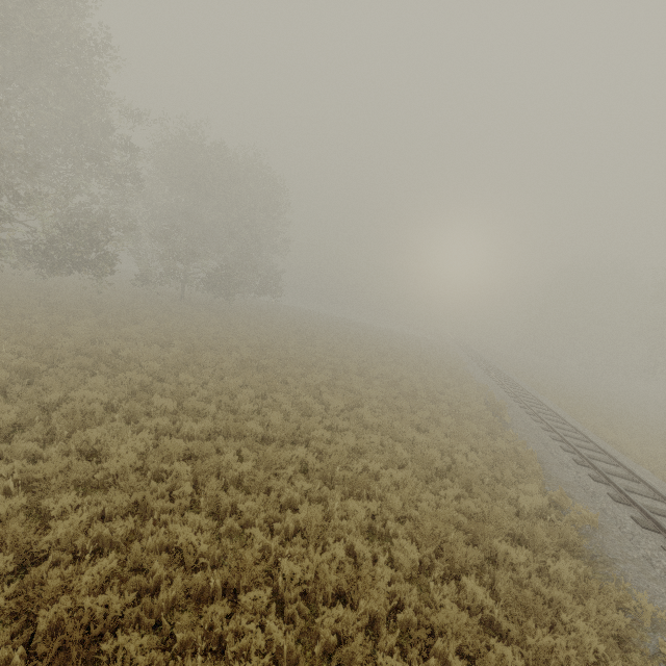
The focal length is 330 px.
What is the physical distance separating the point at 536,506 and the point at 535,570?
2.41 metres

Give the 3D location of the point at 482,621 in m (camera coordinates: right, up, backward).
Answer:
(2.57, -4.98, -5.74)

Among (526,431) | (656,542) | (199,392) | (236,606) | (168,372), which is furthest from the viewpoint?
(526,431)

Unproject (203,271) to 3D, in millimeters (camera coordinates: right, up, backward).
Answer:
(-11465, 5479, -29469)

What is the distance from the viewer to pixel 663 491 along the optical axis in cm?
1168

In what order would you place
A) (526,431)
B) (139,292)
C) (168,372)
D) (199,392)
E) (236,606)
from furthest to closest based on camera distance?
(139,292)
(526,431)
(168,372)
(199,392)
(236,606)

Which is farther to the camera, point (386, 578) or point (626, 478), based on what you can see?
point (626, 478)

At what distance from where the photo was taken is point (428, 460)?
10.2 m

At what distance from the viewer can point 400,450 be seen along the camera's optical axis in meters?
10.2

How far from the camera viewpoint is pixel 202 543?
5.29 m

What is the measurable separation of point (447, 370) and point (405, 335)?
69.3 ft

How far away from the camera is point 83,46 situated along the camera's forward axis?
17062mm

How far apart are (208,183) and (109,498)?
27.5 metres

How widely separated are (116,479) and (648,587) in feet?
36.4

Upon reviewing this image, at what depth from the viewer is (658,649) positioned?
18.4 feet

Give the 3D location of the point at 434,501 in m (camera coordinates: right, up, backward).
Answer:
(2.61, -4.32, -8.55)

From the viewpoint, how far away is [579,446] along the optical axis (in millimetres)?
14484

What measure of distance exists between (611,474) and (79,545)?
1575cm

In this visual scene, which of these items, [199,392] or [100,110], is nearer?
[199,392]

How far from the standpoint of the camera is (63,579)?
4.66 metres

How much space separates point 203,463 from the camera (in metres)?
7.64

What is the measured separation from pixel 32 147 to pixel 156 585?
77.3ft
